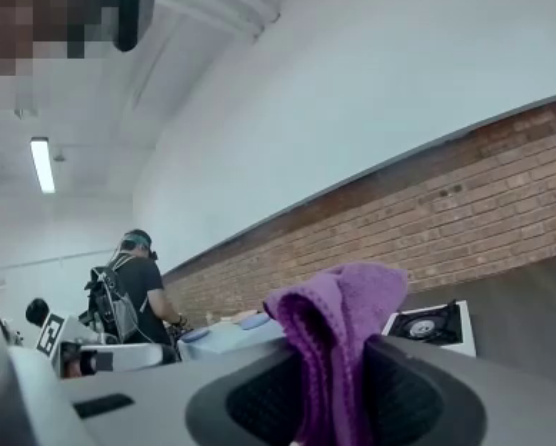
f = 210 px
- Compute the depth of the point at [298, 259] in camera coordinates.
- 147.3 centimeters
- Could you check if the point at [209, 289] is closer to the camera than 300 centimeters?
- Yes
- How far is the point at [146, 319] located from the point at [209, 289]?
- 141.5 centimeters
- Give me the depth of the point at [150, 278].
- 112.6 centimeters
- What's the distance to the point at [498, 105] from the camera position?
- 50.6 centimeters
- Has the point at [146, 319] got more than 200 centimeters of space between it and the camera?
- No
